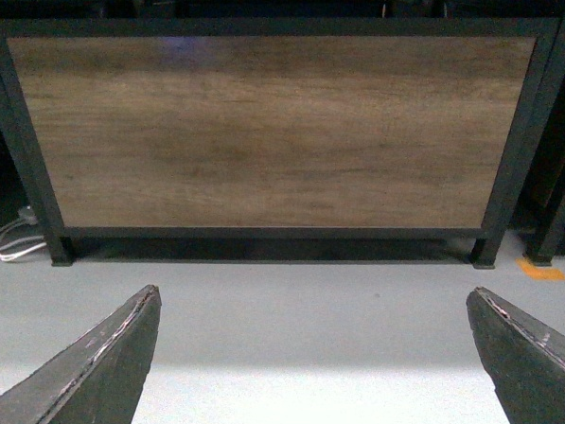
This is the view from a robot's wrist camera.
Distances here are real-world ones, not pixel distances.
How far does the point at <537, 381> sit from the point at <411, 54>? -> ~0.703 m
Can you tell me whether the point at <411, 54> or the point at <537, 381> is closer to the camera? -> the point at <537, 381>
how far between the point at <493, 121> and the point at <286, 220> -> ~0.469 m
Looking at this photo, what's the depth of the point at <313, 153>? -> ~0.776 m
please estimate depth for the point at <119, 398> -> ~0.079 m
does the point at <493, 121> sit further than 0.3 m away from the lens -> yes
